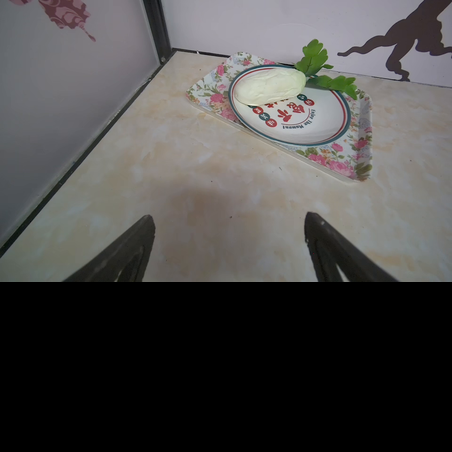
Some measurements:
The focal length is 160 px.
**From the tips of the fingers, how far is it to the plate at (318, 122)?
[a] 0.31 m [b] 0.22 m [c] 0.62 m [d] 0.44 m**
b

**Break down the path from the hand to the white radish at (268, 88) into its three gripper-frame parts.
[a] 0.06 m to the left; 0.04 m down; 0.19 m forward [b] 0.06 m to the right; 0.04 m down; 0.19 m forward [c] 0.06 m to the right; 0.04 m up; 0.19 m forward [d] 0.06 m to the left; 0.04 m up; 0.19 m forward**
c

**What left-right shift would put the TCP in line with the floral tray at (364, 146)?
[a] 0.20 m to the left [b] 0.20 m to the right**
b

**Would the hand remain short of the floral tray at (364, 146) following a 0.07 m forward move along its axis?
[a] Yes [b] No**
a

